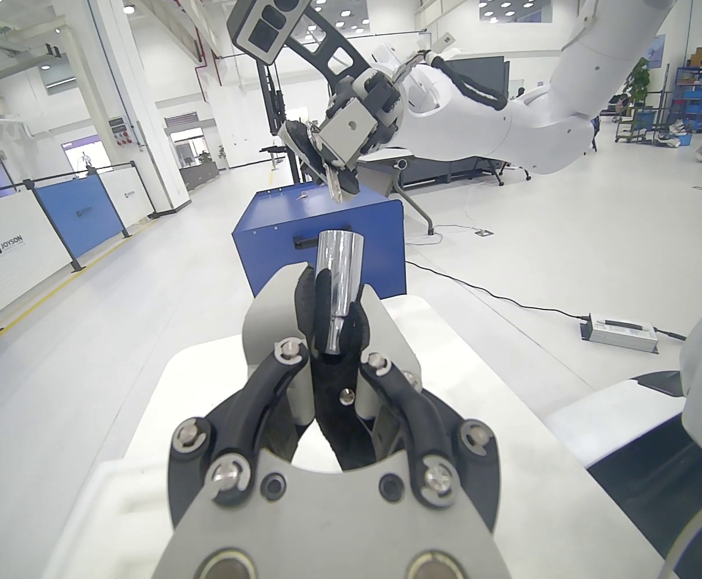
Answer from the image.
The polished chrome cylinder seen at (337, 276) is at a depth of 119 millimeters.
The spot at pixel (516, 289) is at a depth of 1745 millimeters.
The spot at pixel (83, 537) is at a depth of 259 millimeters.
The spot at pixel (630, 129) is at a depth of 4859 millimeters.
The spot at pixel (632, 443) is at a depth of 542 millimeters.
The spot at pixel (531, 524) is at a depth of 267 millimeters.
